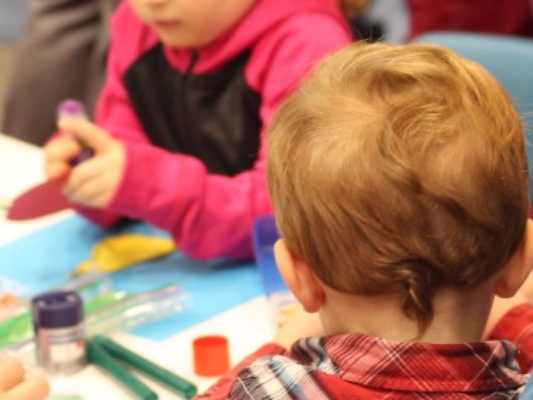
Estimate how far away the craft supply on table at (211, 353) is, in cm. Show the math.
Opposite edges: (211, 334), (211, 378)
True span ≈ 4.3 cm
Span in the image = 378 - 334 = 44 px
Focal length ≈ 1470 px
Distance from the camera = focal length × true span / span in the image = 1470 × 4.3 / 44 = 143.7 cm
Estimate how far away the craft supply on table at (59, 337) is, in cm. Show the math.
Opposite edges: (56, 289), (64, 375)
True span ≈ 8.6 cm
Span in the image = √((64 - 56)² + (375 - 289)²) = 86 px
Distance from the camera = focal length × true span / span in the image = 1470 × 8.6 / 86 = 147.0 cm
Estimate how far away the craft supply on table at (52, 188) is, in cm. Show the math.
Opposite edges: (79, 100), (19, 222)
True span ≈ 16.6 cm
Span in the image = √((79 - 19)² + (222 - 100)²) = 136 px
Distance from the camera = focal length × true span / span in the image = 1470 × 16.6 / 136 = 179.4 cm
